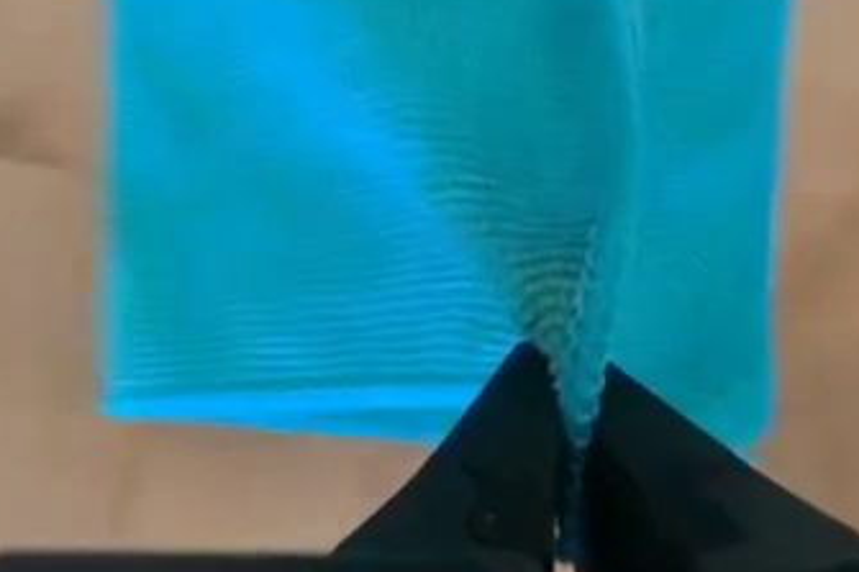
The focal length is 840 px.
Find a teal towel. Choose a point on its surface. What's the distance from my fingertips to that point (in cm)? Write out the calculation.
Where the fingertips would meet: at (540, 400), depth ≈ 10.9 cm
Teal towel: at (334, 175), depth ≈ 16.9 cm
Ahead = object depth - fingertip depth = 16.9 - 10.9 = 6.0 cm
Right of the fingertips ≈ -3.6 cm
Down from the fingertips ≈ -3.5 cm
Distance = √(ahead² + right² + down²) = √(6.0² + (-3.6)² + (-3.5)²) = 7.8 cm
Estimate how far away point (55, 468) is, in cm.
17.5
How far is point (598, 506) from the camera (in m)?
0.069
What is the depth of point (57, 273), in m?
0.176
